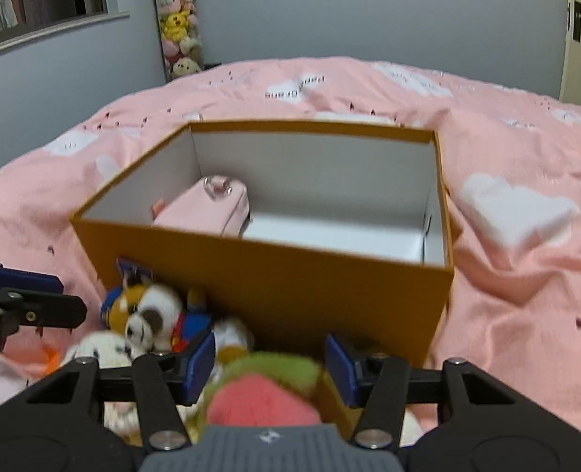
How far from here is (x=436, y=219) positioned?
10.75 inches

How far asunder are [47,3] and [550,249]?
230.0 cm

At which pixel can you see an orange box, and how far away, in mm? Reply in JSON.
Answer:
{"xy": [278, 277], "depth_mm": 214}

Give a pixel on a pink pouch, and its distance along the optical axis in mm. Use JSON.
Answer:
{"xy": [207, 212], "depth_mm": 381}

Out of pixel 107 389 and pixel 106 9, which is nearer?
pixel 107 389

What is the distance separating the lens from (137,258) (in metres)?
0.256

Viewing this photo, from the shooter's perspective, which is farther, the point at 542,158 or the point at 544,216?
the point at 542,158

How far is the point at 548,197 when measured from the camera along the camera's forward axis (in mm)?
310

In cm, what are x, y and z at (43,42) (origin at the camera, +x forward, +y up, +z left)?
(117.0, 94.6, 114.2)

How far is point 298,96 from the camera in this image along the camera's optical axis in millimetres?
842

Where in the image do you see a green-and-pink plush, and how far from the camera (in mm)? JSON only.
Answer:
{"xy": [268, 390], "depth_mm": 185}

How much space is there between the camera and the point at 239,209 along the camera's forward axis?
399 mm

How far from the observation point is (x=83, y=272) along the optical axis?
32.0cm

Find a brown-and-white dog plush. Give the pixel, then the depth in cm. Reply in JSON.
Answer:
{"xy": [147, 315], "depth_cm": 23.5}

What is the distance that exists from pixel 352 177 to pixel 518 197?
0.624 feet

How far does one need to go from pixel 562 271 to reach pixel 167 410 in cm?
28.2

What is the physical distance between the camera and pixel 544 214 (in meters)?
0.285

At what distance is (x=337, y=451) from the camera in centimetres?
5.2

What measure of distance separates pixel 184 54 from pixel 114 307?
2.253 meters

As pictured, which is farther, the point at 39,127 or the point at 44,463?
the point at 39,127

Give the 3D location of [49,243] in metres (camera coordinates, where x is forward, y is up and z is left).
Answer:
(0.298, -0.004, 0.245)
